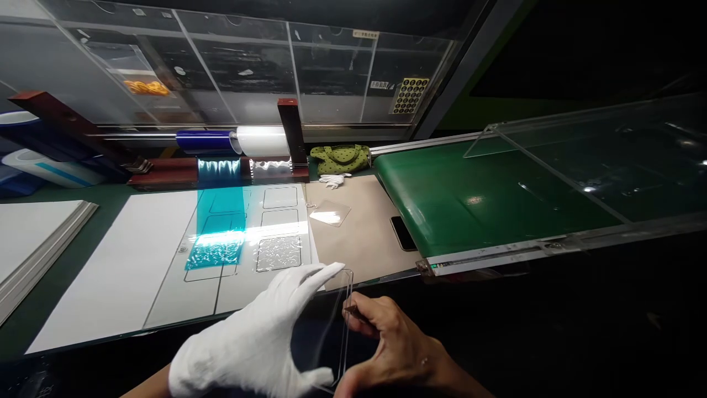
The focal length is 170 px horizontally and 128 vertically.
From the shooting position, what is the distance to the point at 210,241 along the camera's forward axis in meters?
0.495

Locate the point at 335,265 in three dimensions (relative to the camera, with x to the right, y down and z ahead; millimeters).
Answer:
(-18, 107, 207)

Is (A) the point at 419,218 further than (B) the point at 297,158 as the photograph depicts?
No

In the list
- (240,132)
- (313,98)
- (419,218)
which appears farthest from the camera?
(313,98)

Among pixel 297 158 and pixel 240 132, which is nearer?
pixel 240 132

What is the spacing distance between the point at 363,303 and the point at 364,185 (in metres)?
0.581

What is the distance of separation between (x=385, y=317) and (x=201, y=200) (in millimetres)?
643

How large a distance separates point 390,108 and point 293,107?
371 mm

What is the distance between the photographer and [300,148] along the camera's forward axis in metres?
0.587

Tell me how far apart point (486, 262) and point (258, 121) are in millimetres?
805

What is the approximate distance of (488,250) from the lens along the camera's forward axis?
33.0 centimetres

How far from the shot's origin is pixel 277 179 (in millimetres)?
570

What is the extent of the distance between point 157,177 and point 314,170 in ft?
1.759

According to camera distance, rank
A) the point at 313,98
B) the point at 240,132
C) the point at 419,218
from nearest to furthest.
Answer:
the point at 419,218, the point at 240,132, the point at 313,98

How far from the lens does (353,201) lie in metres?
0.649

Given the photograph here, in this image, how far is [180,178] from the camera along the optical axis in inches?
23.01

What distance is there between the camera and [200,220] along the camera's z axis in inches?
20.61

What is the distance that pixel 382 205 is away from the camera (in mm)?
652

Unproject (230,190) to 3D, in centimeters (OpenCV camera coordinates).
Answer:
(-38.0, -3.5, 54.2)

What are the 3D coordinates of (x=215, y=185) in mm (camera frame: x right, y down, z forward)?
(-440, -59, 558)

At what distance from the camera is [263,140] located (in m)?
0.497

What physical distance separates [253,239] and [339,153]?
54.1 cm
